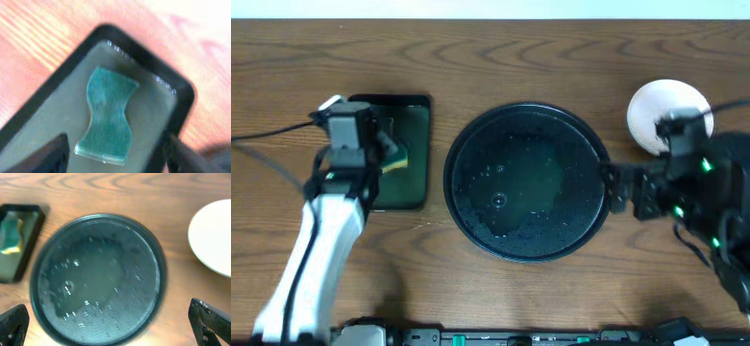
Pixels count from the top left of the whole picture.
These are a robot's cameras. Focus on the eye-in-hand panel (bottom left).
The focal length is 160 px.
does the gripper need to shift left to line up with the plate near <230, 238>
No.
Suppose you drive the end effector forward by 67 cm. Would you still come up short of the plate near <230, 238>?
No.
